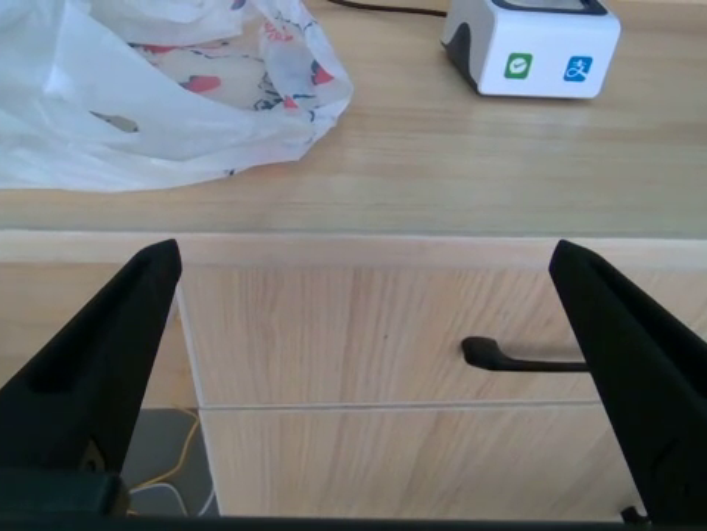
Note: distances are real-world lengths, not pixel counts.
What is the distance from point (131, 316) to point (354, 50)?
349 millimetres

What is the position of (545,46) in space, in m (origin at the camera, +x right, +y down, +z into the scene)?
(0.132, -0.151, 0.339)

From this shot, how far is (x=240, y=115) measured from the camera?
0.238 m

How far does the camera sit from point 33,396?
0.233 ft

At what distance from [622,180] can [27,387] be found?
302mm

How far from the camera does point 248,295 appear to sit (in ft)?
0.792

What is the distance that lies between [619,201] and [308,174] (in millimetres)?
169

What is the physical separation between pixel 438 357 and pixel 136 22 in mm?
339

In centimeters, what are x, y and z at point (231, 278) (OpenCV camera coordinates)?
(-6.1, 0.7, 23.1)

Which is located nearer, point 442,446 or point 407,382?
point 407,382

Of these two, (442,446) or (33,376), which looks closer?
(33,376)

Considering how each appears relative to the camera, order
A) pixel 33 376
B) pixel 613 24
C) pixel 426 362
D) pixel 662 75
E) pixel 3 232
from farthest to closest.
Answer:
pixel 662 75 > pixel 613 24 > pixel 426 362 > pixel 3 232 > pixel 33 376

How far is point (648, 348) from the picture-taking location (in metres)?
0.091

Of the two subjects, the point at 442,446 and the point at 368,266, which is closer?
the point at 368,266

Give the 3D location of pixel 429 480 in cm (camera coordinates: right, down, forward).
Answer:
(6.3, 18.5, 40.9)

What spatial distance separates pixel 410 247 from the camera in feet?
0.730

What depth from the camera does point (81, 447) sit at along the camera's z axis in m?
0.070

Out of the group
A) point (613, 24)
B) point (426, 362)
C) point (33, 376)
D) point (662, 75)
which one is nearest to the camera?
point (33, 376)

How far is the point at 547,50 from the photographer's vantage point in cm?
34.1

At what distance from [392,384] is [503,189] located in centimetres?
13.9

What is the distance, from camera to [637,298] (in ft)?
0.341

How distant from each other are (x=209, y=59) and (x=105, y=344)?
0.308 meters

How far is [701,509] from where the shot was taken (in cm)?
7.5
